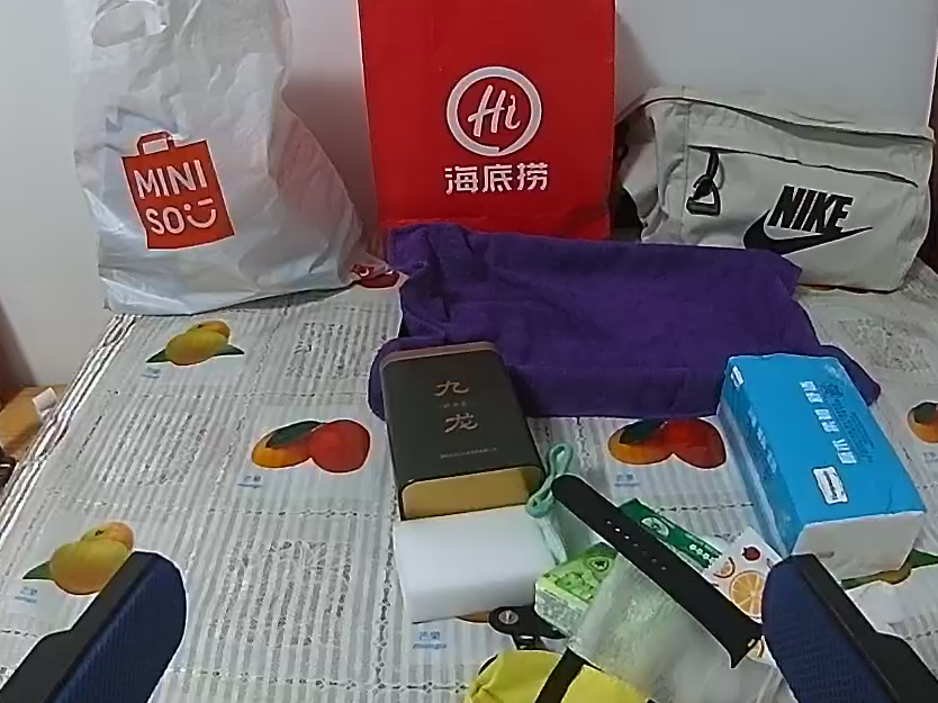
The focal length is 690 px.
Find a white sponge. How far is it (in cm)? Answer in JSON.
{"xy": [459, 566], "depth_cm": 34.8}
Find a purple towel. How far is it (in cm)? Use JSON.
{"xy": [600, 318], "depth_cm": 58.8}
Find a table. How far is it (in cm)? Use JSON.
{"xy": [261, 571], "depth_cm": 37.9}
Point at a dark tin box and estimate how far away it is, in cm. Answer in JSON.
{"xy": [456, 441], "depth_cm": 37.9}
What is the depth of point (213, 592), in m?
0.365
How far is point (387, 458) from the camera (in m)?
0.458
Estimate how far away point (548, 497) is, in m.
0.356
